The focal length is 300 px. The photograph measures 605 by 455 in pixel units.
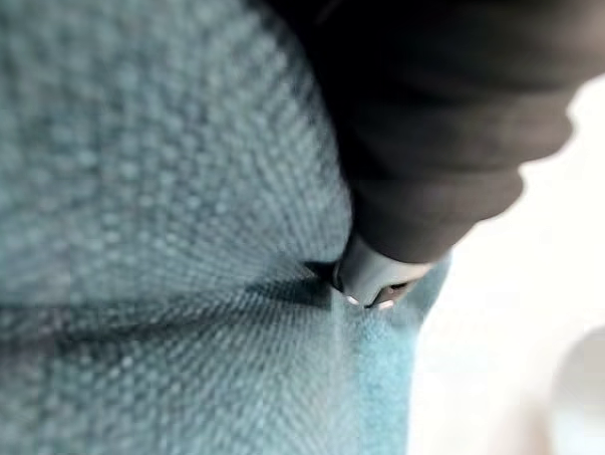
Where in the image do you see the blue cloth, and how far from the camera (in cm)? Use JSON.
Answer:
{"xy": [124, 188], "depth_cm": 5.4}

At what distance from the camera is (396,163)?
63 millimetres

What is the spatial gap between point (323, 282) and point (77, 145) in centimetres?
6.5

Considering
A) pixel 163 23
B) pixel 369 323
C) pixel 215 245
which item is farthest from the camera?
pixel 369 323

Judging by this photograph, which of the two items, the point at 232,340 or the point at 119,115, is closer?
the point at 119,115

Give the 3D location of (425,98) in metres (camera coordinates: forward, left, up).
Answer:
(0.056, -0.022, 0.023)

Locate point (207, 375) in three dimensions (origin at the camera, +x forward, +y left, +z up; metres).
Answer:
(0.065, 0.021, -0.032)

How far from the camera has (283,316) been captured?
0.262 feet

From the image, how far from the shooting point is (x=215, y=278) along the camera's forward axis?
72 millimetres

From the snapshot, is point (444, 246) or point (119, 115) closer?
point (119, 115)

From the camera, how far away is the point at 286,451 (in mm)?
70

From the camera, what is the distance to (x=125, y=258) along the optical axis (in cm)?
6.1

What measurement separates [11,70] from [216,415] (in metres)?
0.07

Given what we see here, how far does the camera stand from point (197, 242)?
0.213 feet

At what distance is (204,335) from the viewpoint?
0.225ft

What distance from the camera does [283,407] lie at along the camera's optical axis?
0.07 metres

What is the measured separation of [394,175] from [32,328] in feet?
0.25

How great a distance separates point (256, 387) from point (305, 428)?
0.02 metres
